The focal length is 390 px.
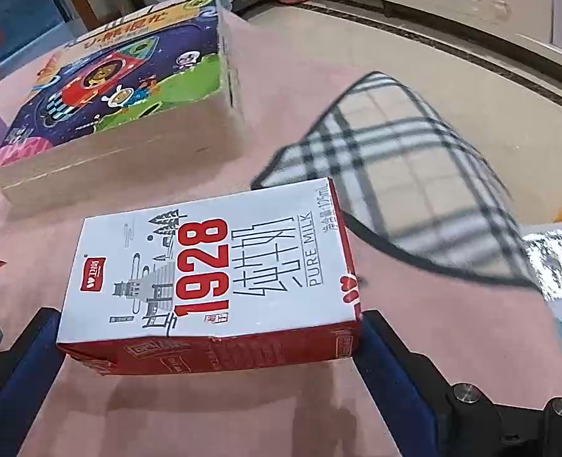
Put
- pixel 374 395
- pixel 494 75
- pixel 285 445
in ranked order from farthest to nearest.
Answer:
pixel 494 75 → pixel 285 445 → pixel 374 395

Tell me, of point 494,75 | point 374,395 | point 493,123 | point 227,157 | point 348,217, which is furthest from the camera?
point 494,75

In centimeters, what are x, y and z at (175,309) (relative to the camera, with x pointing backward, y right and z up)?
(-9.7, -2.7, -2.1)

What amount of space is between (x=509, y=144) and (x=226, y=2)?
4.108 ft

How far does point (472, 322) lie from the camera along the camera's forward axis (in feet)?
0.44

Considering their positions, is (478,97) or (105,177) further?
(478,97)

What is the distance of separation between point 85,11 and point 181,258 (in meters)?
2.66

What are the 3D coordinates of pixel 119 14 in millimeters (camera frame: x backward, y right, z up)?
(-2096, -999, 1397)

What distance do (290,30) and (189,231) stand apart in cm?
151.6

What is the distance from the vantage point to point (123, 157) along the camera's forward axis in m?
0.21

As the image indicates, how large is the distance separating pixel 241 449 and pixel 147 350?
0.06 metres

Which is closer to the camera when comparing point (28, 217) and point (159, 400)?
point (159, 400)

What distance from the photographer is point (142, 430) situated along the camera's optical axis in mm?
133

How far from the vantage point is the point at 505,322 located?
128mm

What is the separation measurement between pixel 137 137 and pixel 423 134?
0.16 metres

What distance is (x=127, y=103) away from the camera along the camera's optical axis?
0.21 metres

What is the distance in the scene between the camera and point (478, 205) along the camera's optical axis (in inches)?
6.46

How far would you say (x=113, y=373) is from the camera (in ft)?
0.36

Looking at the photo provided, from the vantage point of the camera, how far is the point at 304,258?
100mm

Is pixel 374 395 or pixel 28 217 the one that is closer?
pixel 374 395

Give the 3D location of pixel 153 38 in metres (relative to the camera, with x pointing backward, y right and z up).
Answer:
(-0.263, -0.093, 0.146)

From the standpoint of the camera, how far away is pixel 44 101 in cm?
24.8

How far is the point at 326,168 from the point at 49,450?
18.9 cm
